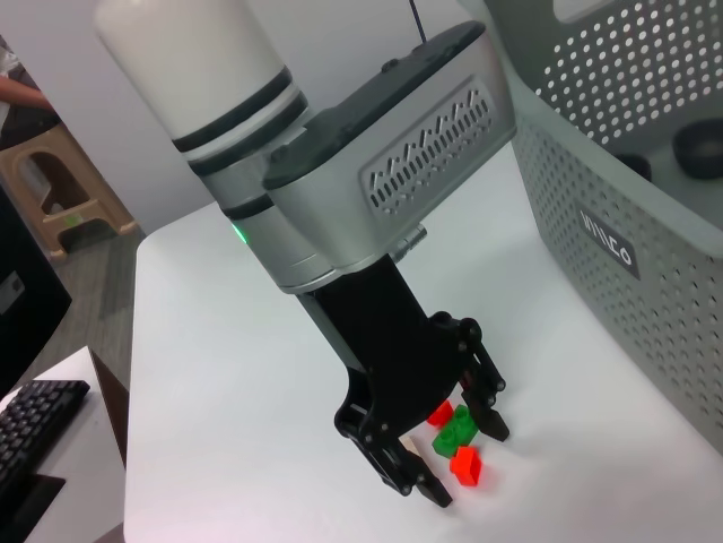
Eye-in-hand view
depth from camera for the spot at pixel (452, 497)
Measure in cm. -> 37.9 cm.
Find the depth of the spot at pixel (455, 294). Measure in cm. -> 49.7 cm.
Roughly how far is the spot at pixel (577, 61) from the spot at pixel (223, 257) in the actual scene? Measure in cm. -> 36.4 cm.
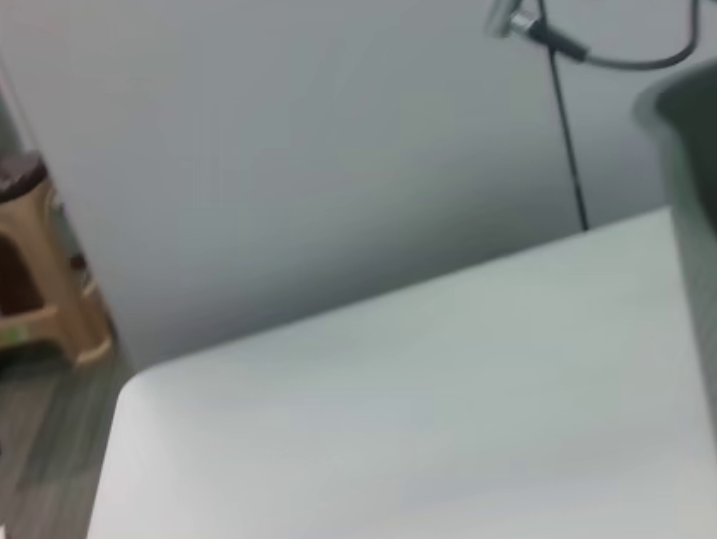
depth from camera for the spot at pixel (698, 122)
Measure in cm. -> 47.3 cm.
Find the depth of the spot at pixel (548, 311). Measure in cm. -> 69.8 cm.
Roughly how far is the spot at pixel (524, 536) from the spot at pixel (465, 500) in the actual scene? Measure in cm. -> 4.5 cm.
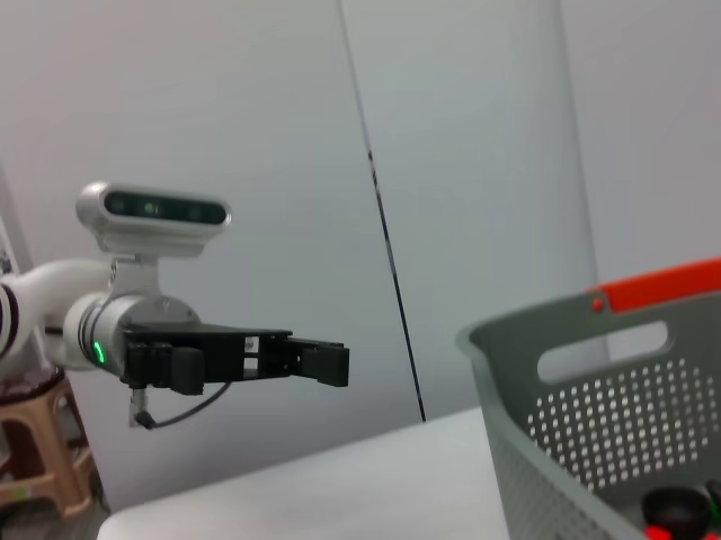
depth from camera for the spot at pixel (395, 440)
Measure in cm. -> 76.7 cm.
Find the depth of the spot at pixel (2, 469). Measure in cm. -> 243.7 cm.
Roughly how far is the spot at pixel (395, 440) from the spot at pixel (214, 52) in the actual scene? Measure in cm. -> 46.7 cm.
